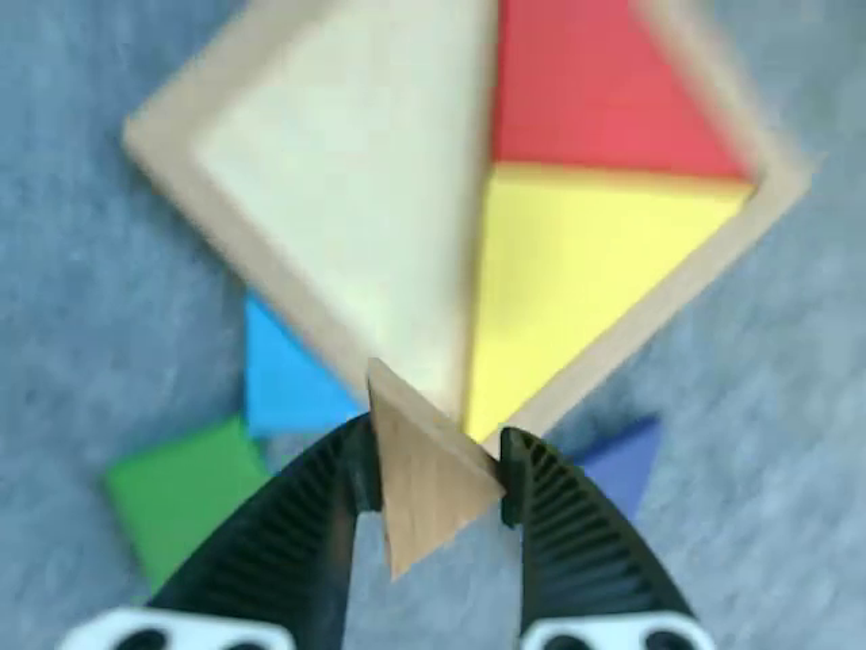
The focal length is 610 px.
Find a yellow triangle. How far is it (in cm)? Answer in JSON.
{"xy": [578, 243], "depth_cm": 15.8}
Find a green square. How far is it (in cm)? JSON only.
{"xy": [172, 493], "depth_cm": 15.6}
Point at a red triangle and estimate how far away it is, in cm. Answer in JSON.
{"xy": [590, 91], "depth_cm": 15.2}
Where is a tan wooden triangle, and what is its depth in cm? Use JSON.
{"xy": [440, 484], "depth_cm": 11.7}
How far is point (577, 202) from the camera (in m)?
0.156
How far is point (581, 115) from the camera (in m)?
0.153
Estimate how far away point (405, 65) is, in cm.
14.9
